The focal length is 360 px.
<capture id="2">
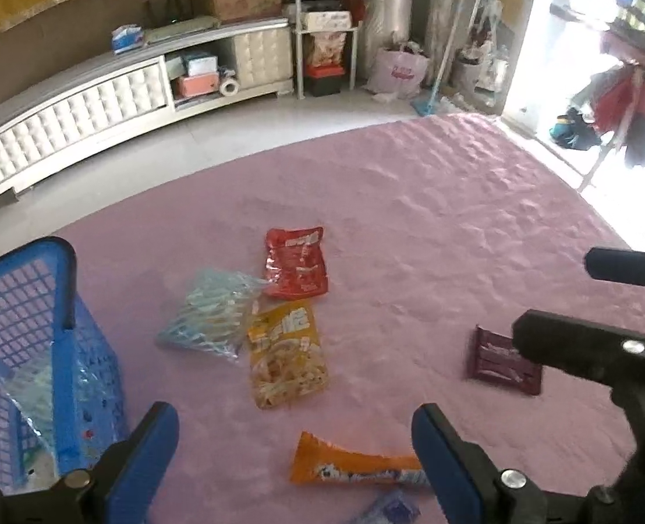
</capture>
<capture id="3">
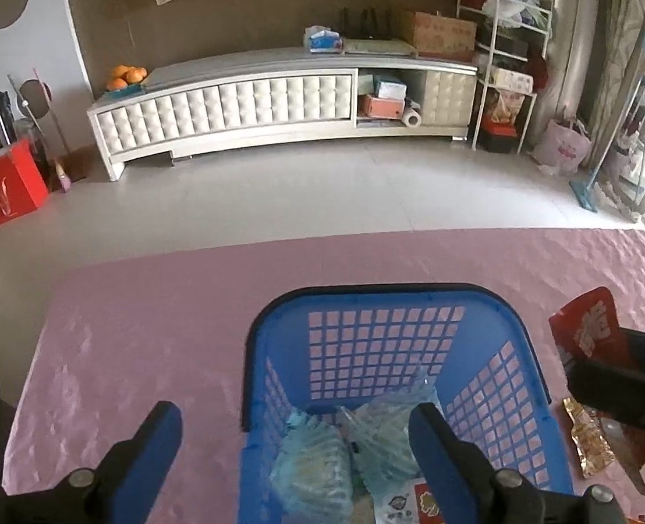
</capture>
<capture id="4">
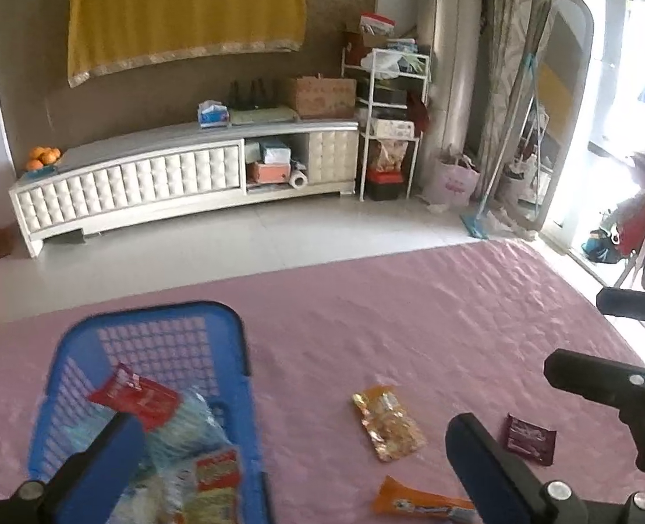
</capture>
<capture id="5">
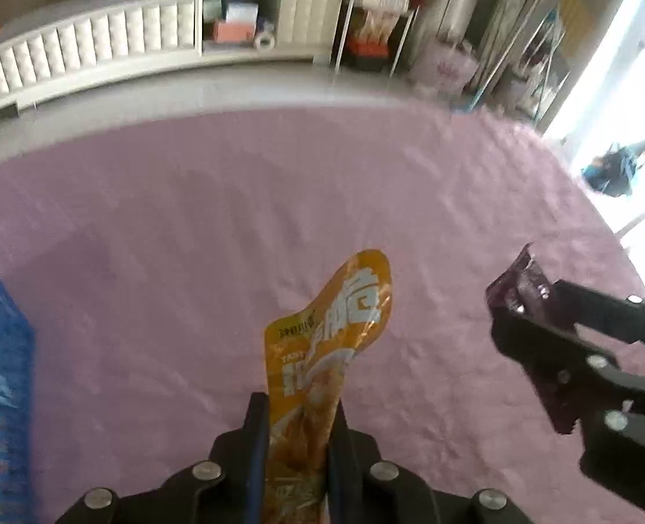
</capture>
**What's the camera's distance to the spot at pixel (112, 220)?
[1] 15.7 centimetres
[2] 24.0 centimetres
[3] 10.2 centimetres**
2

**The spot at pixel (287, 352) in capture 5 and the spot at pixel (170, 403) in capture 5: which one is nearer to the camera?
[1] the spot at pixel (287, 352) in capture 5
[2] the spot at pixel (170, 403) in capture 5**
1

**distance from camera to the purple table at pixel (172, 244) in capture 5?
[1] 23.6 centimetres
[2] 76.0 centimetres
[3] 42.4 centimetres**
1

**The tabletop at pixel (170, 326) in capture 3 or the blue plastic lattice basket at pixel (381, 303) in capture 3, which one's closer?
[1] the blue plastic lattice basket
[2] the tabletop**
1

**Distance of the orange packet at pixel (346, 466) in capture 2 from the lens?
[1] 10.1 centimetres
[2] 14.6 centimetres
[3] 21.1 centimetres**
3

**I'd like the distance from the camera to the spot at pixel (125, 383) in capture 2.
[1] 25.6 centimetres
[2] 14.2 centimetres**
1

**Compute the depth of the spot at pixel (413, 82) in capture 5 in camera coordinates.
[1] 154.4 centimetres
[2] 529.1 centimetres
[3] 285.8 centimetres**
1

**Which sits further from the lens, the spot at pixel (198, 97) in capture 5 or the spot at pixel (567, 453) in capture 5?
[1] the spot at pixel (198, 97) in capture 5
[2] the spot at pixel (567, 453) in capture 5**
1

